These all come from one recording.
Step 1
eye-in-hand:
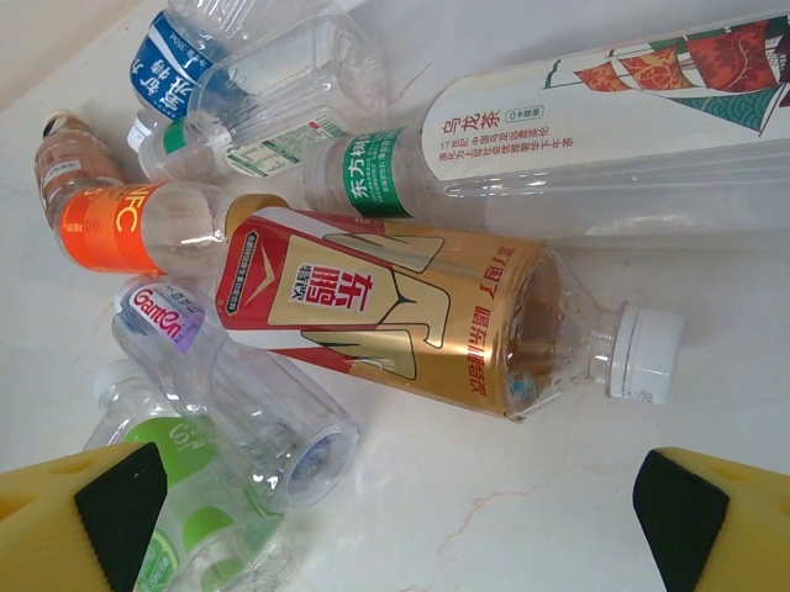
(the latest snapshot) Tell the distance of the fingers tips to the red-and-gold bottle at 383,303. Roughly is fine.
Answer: 84 mm
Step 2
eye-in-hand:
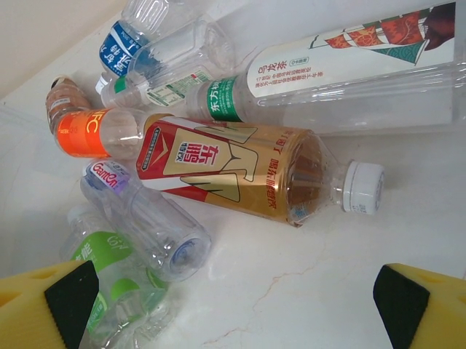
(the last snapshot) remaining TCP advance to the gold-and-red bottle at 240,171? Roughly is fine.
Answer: 94 mm
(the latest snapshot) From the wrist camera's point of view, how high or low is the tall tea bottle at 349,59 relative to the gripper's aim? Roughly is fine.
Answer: Up by 58 mm
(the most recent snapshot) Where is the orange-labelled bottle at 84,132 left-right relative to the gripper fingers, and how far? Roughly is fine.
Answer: Left by 164 mm
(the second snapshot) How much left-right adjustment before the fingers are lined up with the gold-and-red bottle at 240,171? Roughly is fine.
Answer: Right by 3 mm
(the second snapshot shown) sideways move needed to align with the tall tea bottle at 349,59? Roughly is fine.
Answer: Right by 64 mm
